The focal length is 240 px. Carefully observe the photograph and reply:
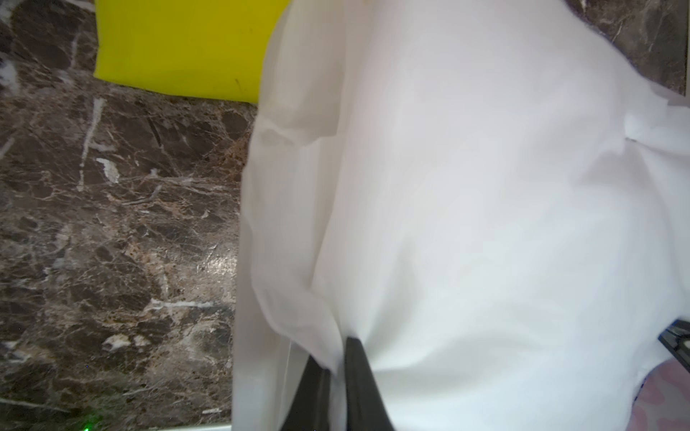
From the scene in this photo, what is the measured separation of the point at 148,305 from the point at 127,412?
9.1cm

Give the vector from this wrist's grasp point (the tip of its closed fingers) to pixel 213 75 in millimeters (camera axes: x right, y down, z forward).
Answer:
(-70, -124, 41)

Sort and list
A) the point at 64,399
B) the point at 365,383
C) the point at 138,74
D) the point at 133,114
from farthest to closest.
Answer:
the point at 64,399 > the point at 133,114 > the point at 138,74 > the point at 365,383

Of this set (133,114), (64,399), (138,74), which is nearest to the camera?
(138,74)

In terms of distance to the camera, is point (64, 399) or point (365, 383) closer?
point (365, 383)

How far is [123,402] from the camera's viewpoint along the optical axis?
190 millimetres

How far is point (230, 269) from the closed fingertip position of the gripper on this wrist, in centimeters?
13.1

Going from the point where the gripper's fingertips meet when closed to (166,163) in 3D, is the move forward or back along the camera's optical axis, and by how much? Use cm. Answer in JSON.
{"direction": "forward", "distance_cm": 6.8}

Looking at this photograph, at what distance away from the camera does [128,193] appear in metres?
0.16

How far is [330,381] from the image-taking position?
78 millimetres

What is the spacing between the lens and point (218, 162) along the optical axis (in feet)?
0.57

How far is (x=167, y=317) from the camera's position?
0.19 meters

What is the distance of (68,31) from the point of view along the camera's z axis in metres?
0.14

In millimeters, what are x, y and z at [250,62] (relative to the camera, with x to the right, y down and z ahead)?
(-50, -81, 138)

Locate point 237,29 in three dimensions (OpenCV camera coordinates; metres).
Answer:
(-0.055, -0.095, 0.133)

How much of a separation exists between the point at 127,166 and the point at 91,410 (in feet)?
0.59

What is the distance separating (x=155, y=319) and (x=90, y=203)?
0.09m

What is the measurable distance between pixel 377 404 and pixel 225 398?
0.720 feet

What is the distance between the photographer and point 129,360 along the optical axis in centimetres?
18.5

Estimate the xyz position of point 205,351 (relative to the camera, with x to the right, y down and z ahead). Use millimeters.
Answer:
(-111, 107, 201)

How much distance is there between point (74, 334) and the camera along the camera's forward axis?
0.17 meters

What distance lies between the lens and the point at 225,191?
17.9cm

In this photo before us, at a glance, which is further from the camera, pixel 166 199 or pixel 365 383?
pixel 166 199

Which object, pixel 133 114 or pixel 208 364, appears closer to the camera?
pixel 133 114

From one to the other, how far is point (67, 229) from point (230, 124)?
0.12 m

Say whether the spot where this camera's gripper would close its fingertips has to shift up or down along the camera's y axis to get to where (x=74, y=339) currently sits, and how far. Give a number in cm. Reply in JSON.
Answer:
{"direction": "down", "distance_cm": 3.3}

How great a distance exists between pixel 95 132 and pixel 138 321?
0.13m
